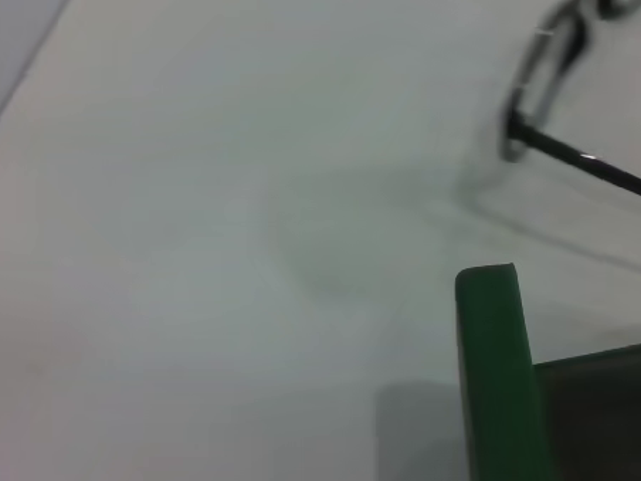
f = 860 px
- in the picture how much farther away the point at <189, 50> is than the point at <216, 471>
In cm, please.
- 9.8 centimeters
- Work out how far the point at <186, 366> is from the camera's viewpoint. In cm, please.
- 32.0 centimeters
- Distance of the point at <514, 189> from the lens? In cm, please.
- 33.3 centimeters
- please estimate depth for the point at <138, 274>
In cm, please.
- 34.3 centimeters
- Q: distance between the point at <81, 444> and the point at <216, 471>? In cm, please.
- 5.2 centimeters
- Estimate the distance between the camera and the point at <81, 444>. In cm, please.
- 31.2 centimeters
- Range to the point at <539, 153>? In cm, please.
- 33.8 centimeters
